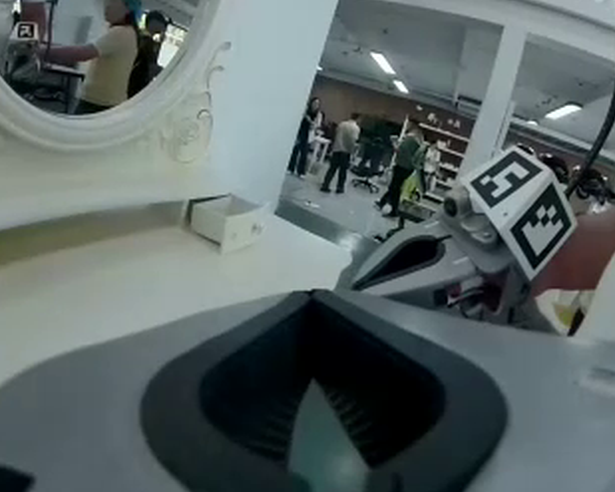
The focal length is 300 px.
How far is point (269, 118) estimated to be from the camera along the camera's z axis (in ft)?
3.36

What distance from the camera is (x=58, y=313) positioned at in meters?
0.35

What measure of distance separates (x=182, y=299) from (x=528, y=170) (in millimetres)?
496

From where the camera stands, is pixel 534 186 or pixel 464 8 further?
pixel 464 8

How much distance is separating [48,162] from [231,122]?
52.0 centimetres

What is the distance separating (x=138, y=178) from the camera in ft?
1.90

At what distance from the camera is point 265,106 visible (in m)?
0.95

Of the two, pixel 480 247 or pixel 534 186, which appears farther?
pixel 480 247

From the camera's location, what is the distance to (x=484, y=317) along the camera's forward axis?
0.860ft

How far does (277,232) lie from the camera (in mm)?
863

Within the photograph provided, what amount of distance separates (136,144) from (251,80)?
0.43m

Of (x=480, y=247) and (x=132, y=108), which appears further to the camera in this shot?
(x=132, y=108)

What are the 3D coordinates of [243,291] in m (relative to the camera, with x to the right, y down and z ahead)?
(-0.118, 0.088, 0.572)

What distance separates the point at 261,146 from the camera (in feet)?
3.46

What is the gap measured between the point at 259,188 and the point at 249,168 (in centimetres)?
16.0

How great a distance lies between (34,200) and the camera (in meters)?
0.36

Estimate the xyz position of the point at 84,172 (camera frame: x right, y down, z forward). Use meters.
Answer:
(-0.427, -0.116, 0.482)

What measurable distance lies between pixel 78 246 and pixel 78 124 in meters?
0.22

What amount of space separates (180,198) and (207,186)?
0.12 metres

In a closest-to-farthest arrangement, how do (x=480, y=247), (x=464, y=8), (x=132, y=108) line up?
(x=480, y=247), (x=132, y=108), (x=464, y=8)

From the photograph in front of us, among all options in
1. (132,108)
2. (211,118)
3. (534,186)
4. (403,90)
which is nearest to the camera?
(534,186)

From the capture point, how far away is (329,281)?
0.71m

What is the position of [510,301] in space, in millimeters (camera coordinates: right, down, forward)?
(172, 56, 240)
